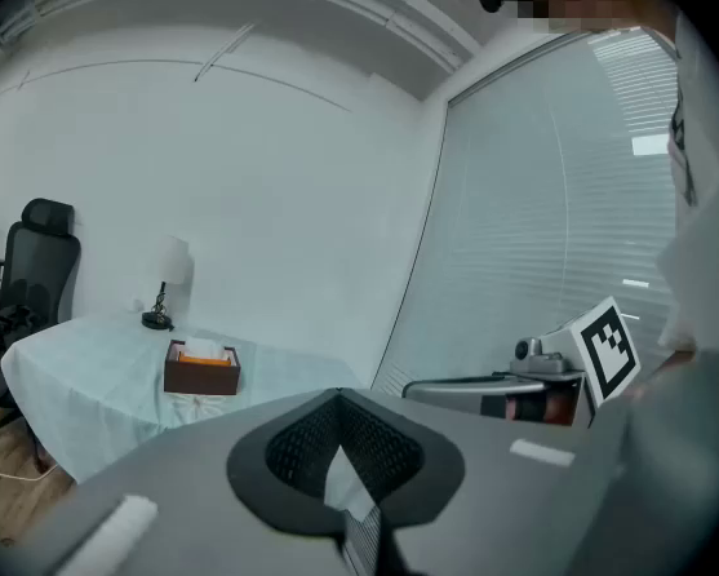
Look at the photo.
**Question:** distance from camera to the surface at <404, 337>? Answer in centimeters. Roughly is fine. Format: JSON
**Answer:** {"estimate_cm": 75}

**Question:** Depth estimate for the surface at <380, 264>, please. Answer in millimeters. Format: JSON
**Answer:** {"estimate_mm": 1092}

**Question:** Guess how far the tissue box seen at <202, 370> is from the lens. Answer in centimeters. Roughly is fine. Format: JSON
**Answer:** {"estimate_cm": 38}

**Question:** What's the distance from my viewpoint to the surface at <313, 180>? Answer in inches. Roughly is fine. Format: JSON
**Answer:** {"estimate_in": 35}

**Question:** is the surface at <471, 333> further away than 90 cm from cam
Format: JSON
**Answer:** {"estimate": false}

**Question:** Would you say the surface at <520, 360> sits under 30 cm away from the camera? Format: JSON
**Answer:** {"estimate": true}

